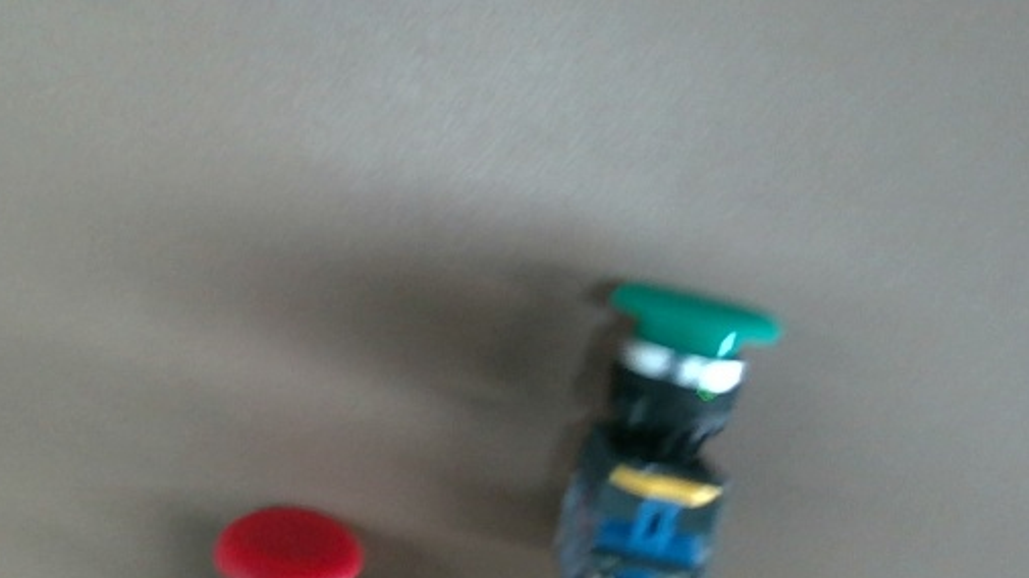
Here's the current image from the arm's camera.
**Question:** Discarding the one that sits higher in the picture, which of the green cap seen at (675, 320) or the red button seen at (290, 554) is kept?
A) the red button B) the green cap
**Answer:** A)

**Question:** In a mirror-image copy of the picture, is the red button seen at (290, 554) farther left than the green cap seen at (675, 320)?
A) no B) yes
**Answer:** A)

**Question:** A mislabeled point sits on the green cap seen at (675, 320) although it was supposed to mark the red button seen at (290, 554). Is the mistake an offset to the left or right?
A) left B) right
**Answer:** B)

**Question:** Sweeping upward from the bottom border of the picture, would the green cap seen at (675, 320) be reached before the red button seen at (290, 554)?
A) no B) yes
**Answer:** A)

